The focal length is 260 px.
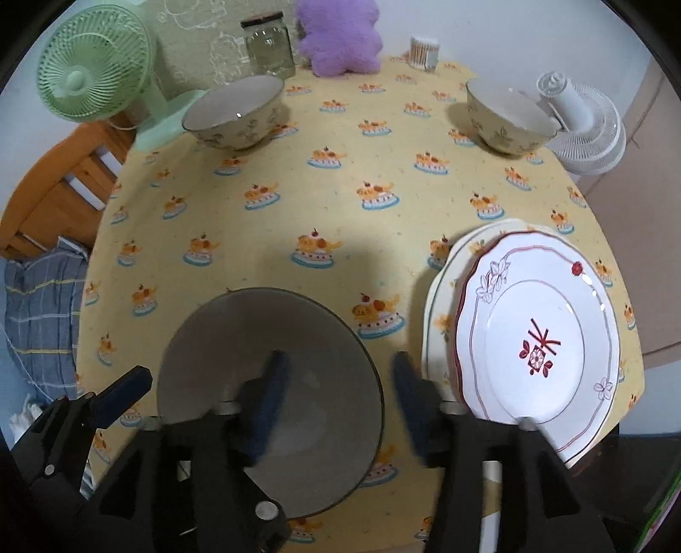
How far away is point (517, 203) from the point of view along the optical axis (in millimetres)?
232

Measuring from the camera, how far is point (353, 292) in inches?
8.21

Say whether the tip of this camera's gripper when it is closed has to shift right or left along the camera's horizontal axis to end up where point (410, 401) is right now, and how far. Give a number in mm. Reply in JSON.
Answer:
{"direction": "right", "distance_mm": 25}

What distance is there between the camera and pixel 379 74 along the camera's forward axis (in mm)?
337

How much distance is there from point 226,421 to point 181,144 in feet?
1.351

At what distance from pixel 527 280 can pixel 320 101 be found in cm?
35.1

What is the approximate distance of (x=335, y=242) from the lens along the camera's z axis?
0.225 metres

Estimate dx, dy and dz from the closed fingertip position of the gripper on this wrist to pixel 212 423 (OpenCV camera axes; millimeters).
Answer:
(-41, 5, -60)

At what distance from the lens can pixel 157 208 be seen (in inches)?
10.24

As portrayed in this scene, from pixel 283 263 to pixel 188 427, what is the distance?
169 millimetres

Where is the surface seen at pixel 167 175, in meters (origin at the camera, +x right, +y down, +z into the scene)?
(-0.236, -0.162, 0.280)

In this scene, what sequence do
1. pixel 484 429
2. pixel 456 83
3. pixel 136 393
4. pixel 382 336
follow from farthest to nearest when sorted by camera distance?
pixel 456 83 > pixel 382 336 > pixel 136 393 > pixel 484 429

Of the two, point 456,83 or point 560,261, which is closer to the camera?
point 560,261

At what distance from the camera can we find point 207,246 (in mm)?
233

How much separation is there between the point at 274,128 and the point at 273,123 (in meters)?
0.049

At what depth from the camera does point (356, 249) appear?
0.221 meters

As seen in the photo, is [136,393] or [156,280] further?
[156,280]

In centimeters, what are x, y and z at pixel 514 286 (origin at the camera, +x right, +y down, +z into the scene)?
(13.5, -0.4, 16.9)

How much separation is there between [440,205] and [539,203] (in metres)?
0.142

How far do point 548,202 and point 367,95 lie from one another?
0.293 m

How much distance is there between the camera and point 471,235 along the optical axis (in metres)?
0.181

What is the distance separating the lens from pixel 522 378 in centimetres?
15.2

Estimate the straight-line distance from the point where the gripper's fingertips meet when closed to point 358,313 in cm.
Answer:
7.7

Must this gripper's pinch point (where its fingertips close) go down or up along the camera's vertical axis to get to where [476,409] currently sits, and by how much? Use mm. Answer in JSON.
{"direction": "down", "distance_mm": 32}

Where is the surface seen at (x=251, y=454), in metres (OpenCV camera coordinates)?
(-0.027, 0.052, 0.068)

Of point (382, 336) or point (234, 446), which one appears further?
point (382, 336)

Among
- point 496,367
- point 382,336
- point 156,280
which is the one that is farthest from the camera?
point 156,280
